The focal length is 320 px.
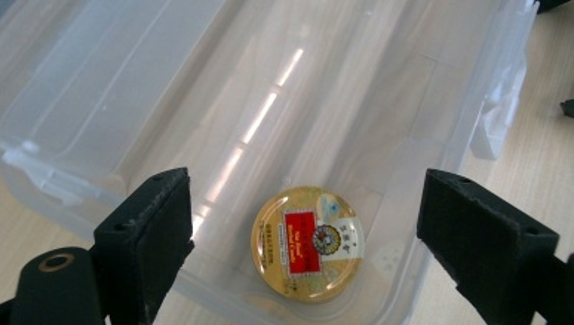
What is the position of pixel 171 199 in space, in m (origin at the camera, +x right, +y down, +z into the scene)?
(-0.029, 0.009, 0.081)

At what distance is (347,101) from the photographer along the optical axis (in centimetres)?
25.7

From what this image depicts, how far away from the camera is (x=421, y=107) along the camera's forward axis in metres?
0.26

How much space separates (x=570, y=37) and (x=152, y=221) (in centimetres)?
34.8

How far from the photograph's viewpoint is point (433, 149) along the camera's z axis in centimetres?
24.4

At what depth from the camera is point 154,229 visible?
0.237ft

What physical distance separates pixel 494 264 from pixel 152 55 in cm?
28.2

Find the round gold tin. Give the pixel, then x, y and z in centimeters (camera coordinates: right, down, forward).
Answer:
[307,242], at (1.3, 4.9, 19.8)

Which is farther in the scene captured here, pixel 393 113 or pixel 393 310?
pixel 393 113

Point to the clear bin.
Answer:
(377,85)

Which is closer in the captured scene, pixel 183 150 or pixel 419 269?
pixel 419 269

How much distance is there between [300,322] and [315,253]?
0.169 ft

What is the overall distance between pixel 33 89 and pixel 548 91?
41.8 cm

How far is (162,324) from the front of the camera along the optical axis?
21.0 cm

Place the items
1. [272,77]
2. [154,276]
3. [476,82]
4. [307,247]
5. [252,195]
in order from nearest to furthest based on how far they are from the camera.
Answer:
[154,276], [476,82], [307,247], [252,195], [272,77]

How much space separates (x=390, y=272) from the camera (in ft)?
0.71

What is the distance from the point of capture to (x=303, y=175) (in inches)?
9.43

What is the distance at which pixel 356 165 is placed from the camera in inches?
9.49

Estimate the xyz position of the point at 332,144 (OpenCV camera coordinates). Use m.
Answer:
(0.035, -0.013, 0.246)
